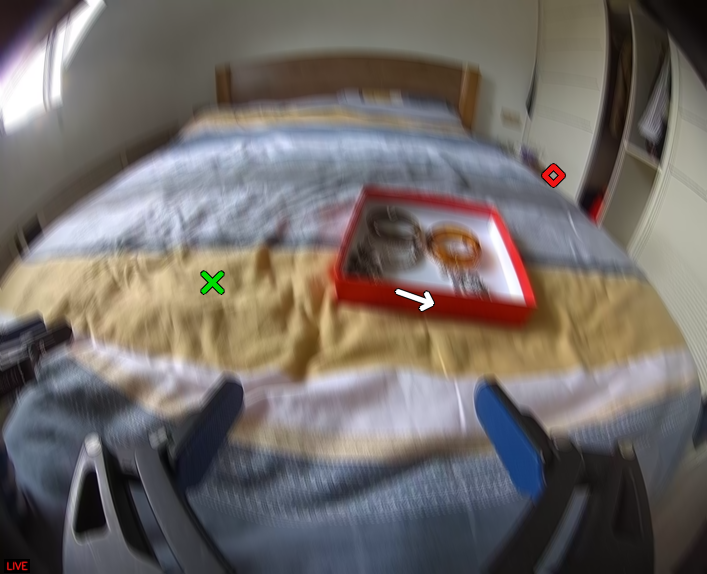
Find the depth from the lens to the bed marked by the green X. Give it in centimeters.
27.5cm
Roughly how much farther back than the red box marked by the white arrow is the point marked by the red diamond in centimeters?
109.0cm
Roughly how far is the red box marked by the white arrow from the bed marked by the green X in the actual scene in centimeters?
23.6cm
